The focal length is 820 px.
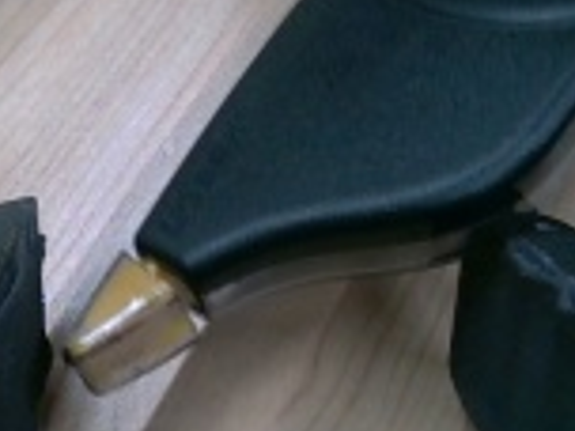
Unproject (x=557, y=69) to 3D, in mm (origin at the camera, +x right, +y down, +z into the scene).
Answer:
(25, -14, 83)

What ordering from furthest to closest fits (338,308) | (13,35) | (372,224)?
(13,35) > (338,308) > (372,224)

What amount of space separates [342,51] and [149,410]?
5.1cm

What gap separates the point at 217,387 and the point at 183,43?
2.36 inches

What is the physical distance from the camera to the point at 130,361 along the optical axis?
0.254ft

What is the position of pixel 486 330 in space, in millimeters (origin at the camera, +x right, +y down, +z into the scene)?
(20, 12, 87)

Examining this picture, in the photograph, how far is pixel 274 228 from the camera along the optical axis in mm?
78

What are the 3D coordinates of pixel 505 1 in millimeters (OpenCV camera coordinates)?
(21, -21, 88)

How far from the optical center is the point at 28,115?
0.416 ft

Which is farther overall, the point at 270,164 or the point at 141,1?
the point at 141,1

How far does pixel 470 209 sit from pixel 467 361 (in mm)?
21

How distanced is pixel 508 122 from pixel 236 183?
2.6cm

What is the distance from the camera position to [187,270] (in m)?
0.077

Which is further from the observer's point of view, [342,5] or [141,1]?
[141,1]

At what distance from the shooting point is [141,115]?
0.422 ft

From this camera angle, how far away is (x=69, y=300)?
10.7 cm

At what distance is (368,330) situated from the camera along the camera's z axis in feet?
0.370

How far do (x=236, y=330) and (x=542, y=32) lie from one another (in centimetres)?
5.3

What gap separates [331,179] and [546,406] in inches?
1.11

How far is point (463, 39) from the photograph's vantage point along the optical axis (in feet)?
0.283

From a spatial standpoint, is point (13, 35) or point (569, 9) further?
point (13, 35)

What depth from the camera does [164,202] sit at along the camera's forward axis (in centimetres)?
8.1

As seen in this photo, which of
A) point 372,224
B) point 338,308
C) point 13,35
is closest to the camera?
point 372,224
